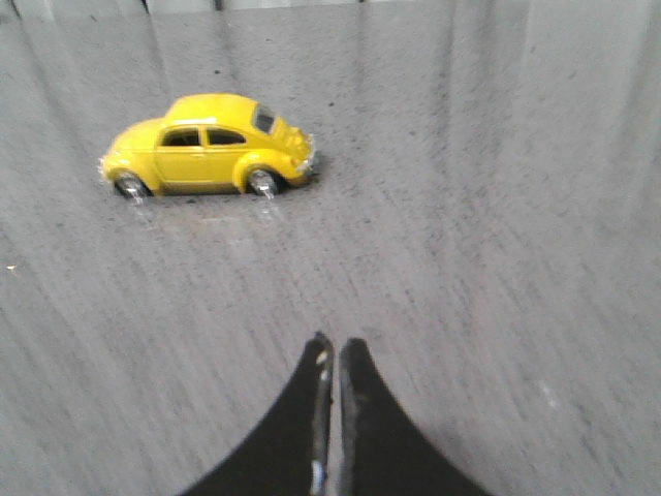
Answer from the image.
**Question:** Tell which is farther away: the surface at (302, 91) or the surface at (449, 314).
**Answer:** The surface at (302, 91).

**Question:** Tell which is farther away: the surface at (37, 297) or the surface at (556, 461).
**Answer:** The surface at (37, 297).

**Question:** Is the surface at (50, 293) in excess of 40 cm from the lens?
**Answer:** No.

